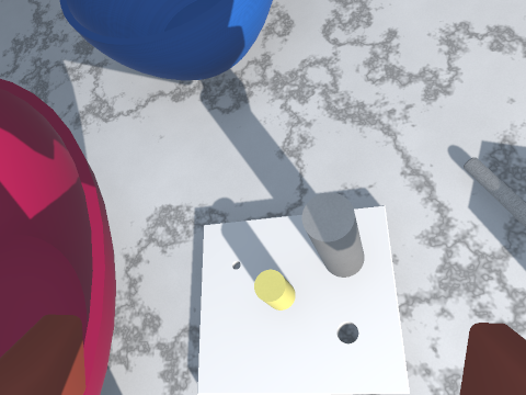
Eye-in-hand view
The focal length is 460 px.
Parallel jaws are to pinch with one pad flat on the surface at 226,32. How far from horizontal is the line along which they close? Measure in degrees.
12
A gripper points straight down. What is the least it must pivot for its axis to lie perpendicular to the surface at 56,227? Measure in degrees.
47
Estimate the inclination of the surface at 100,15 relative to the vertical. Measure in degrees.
18
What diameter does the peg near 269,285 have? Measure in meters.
0.014
